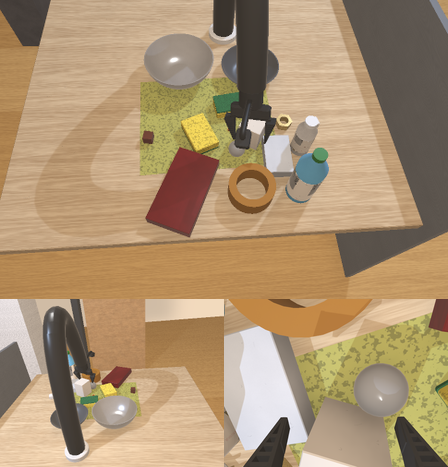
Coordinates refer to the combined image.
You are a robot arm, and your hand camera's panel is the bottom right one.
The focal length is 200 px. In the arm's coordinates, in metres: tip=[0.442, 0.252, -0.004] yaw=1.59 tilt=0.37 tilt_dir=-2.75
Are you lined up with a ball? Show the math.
Ball: pixel (381, 389)
Going straight down, the gripper lands at: (348, 390)
Error right in the picture ≈ 0.026 m
Error up in the picture ≈ 0.019 m
Picture right, in the arm's axes = (cos(yaw), sin(yaw)) = (cos(1.59), sin(1.59)) = (-0.019, 1.000)
Picture up, in the arm's axes = (-sin(yaw), cos(yaw)) = (-1.000, -0.019)
Move = error right × picture right + error up × picture up = 0.026 × (-0.019, 1.000) + 0.019 × (-1.000, -0.019) = (-0.019, 0.026) m
Goal = tip + move = (0.442, 0.252) + (-0.019, 0.026) = (0.423, 0.278) m
Distance to move = √((-0.019)² + 0.026²) = 0.032 m
Lined up (within 0.02 m)? 0.032 ≥ 0.02, so no
